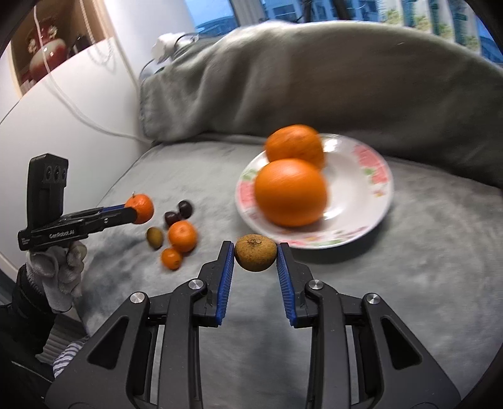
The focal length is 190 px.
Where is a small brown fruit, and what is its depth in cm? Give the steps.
Location: (255, 252)
Endpoints: (255, 234), (255, 272)
Size in the image = 272 - 234 = 38 px
Real size: about 2.5 cm
Depth = focal length * real size / size in the image = 190 * 2.5 / 38 = 12.5 cm
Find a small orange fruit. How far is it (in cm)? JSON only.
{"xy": [172, 259], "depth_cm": 20.2}
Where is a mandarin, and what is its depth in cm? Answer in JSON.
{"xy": [182, 236], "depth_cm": 21.0}
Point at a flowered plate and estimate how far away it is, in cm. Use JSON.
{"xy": [371, 189], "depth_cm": 18.7}
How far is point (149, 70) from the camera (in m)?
0.420
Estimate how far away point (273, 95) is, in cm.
26.0
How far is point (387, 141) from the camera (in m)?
0.225
